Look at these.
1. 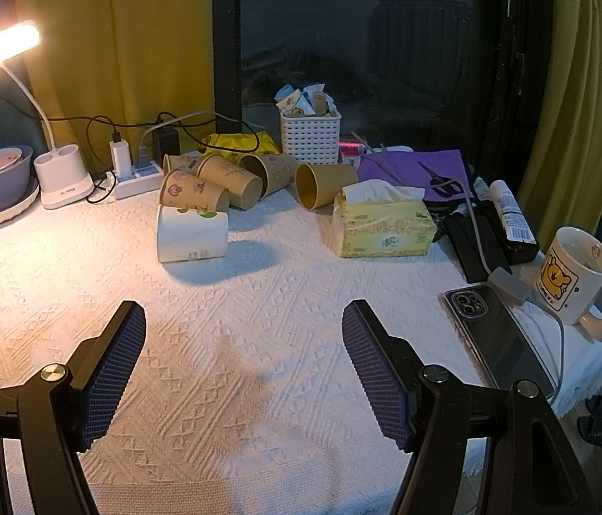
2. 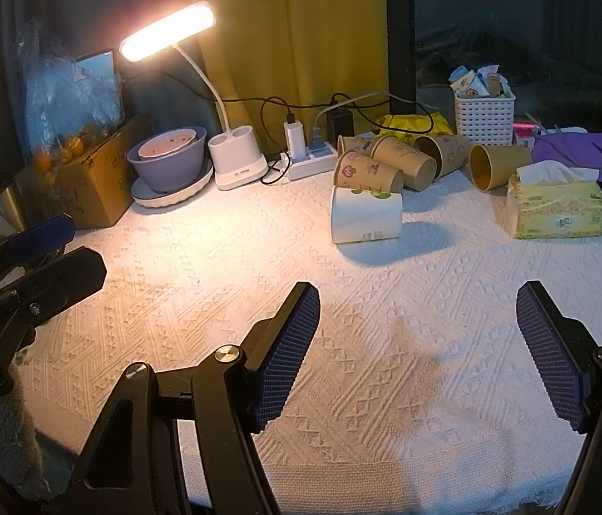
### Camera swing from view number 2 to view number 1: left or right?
Right

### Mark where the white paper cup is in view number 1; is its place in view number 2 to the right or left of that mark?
Right

